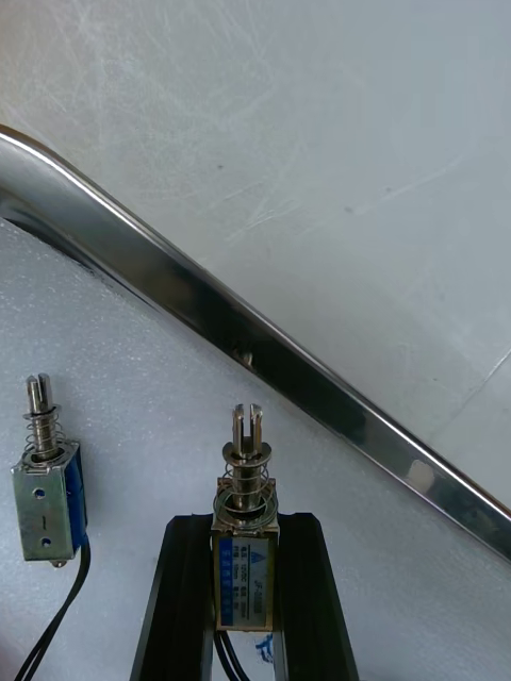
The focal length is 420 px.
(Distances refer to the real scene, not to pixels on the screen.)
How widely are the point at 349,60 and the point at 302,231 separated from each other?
1.84 inches

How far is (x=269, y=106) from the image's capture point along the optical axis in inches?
4.42

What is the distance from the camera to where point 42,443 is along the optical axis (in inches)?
4.42

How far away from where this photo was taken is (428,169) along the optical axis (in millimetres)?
121

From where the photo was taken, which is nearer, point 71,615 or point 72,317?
point 72,317

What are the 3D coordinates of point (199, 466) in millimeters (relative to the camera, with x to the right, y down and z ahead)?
(-14, 43, 131)

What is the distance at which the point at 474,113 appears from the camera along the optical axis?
11.8 centimetres

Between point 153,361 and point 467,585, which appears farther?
point 467,585

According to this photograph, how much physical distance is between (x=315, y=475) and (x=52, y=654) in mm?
110

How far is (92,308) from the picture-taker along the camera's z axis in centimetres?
11.6

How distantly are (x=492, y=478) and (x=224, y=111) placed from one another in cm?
15.2

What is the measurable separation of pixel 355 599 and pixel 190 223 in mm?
143

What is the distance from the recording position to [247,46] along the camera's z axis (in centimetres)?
10.8

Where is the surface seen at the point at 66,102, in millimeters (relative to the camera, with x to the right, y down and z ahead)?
(-46, -59, 107)

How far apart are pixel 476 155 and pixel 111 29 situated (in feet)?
0.35

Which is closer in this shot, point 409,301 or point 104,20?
point 104,20

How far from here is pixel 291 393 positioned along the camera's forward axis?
0.412 feet

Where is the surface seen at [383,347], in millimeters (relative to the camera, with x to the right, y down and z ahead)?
(44, 5, 133)

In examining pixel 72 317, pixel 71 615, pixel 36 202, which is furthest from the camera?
pixel 71 615

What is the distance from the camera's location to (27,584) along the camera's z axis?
13.5 cm

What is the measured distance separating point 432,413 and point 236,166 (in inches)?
3.99

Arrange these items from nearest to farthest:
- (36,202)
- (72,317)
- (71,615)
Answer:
(36,202)
(72,317)
(71,615)

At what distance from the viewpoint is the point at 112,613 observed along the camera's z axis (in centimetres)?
14.1
